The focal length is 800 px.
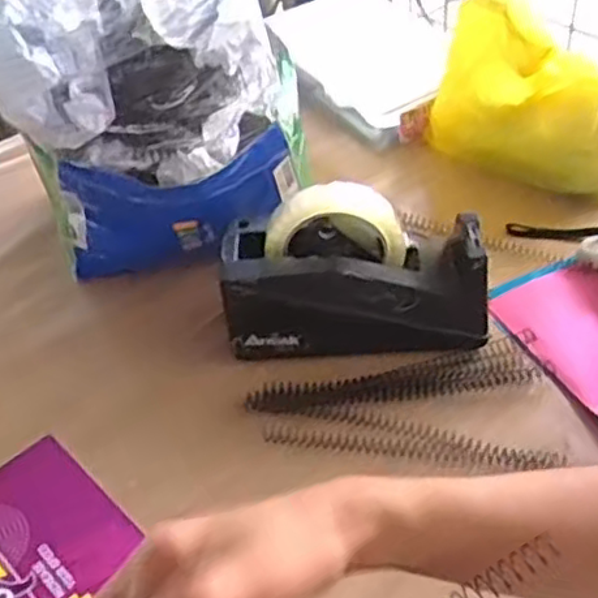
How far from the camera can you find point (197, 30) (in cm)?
53.1

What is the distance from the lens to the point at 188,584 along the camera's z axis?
11.05 inches

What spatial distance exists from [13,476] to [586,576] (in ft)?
1.25

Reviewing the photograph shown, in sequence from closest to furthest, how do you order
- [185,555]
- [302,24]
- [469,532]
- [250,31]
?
[185,555]
[469,532]
[250,31]
[302,24]

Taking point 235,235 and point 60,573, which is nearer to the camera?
point 60,573

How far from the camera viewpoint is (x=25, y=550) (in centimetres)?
52.6

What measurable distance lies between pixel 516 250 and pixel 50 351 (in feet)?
1.37

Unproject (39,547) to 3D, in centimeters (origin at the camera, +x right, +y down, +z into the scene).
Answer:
(-16.3, 15.7, 52.6)

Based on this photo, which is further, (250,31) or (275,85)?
(275,85)

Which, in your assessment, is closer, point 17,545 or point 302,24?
point 17,545

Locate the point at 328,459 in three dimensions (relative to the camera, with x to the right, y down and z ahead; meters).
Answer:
(0.022, 0.116, 0.585)

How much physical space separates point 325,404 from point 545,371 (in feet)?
0.58

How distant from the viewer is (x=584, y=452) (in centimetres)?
57.0

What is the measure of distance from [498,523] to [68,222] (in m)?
0.48

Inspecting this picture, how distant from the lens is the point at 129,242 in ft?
2.35

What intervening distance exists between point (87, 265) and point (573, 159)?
18.45 inches

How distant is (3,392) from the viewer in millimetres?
656

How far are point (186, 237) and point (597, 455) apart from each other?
1.235 ft

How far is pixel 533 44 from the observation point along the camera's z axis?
652 mm

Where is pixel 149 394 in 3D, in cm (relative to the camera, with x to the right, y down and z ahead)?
(-11.7, 7.4, 64.1)

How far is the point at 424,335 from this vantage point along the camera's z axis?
2.164 ft

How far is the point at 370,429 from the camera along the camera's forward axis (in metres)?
0.60

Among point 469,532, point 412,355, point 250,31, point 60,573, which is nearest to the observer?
point 469,532
